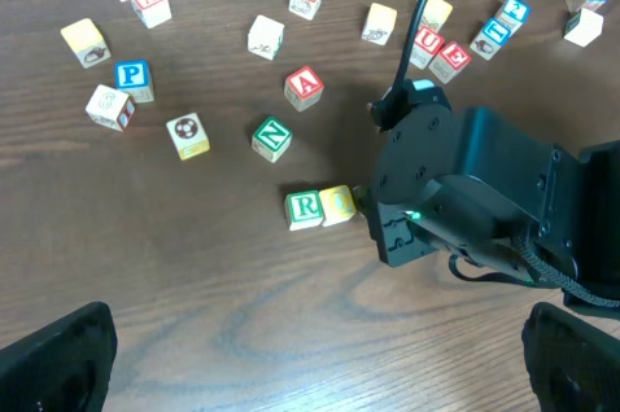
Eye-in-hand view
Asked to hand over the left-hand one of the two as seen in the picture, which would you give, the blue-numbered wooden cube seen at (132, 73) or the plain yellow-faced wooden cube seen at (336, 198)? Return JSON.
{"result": "the blue-numbered wooden cube"}
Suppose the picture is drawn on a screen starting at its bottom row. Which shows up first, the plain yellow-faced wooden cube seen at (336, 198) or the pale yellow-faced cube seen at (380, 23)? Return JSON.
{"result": "the plain yellow-faced wooden cube"}
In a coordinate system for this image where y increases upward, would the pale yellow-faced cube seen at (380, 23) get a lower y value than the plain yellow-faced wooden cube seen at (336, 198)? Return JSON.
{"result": "no"}
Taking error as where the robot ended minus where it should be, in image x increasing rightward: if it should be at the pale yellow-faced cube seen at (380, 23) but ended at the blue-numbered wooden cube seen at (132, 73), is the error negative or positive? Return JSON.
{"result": "negative"}
